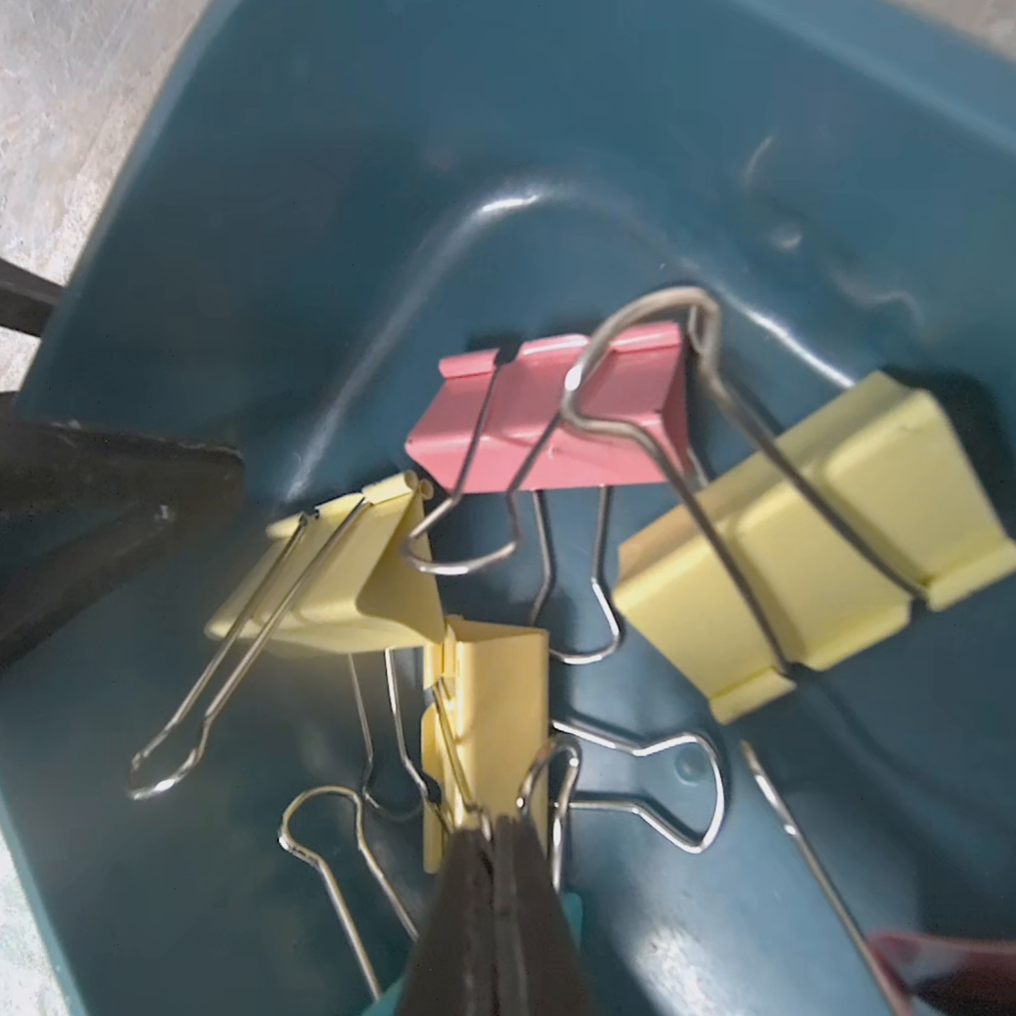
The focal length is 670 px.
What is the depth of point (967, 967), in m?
0.102
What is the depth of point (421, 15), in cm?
10.0
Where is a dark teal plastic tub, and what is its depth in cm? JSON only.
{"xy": [512, 101], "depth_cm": 11.5}
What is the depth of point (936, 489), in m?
0.091
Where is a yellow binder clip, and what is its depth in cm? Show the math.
Position in the image: (779, 571)
Opposite edges: (622, 545), (912, 388)
Size in pixels = √((912 - 622)² + (545 - 388)²) = 330 px
Actual size ≈ 4.8 cm
Depth = focal length × actual size / size in pixels = 670 × 4.8 / 330 = 9.7 cm
